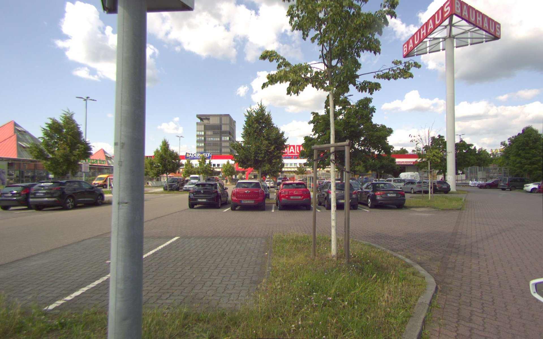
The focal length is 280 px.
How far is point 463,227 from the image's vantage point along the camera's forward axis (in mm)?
8582

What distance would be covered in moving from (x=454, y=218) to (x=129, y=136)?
38.9ft

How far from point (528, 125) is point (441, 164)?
24569 mm

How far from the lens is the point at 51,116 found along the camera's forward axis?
1800 cm

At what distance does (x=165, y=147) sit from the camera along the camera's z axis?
3662 centimetres

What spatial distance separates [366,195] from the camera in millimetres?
15724

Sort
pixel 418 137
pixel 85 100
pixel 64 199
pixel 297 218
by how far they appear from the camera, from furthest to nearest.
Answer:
1. pixel 85 100
2. pixel 418 137
3. pixel 64 199
4. pixel 297 218

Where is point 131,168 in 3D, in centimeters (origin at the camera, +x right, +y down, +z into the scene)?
(-105, -2, 205)

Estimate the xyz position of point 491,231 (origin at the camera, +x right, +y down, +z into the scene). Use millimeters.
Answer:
(6186, 1634, 7886)

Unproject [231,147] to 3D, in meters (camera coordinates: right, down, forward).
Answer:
(-2.93, -1.64, 19.29)

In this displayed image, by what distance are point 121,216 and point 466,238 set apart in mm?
11886

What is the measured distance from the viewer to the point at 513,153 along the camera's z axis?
48.4 meters

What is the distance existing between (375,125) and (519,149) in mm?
42632

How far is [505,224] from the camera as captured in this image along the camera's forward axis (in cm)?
960

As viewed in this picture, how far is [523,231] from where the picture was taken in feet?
26.4

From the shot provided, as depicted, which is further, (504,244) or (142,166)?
(504,244)

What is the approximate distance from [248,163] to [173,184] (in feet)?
72.3

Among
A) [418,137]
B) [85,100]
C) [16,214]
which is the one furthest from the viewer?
[85,100]

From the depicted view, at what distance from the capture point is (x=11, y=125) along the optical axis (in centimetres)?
6693

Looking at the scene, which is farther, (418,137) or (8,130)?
(8,130)

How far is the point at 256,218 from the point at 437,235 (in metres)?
6.19

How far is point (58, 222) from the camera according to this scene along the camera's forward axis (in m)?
9.62

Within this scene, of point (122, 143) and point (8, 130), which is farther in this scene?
point (8, 130)
